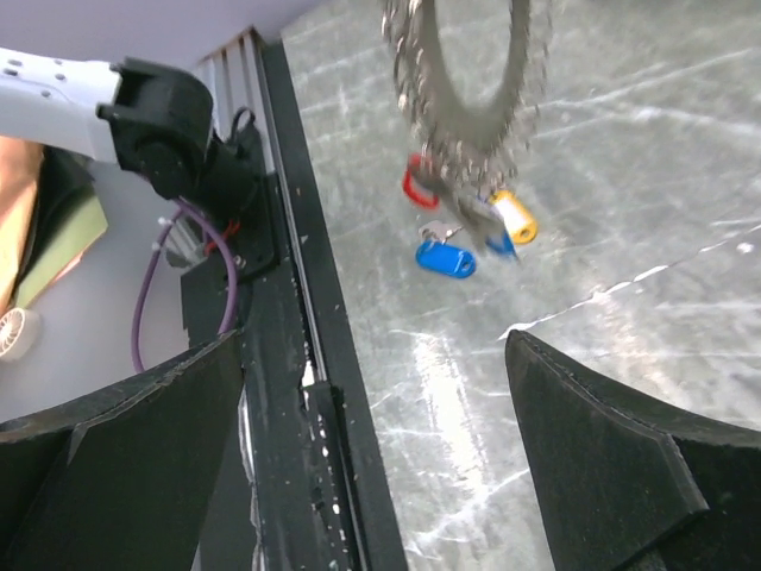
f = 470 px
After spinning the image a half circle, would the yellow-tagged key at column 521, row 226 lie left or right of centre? left
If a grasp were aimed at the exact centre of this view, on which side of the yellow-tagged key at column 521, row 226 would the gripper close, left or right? left
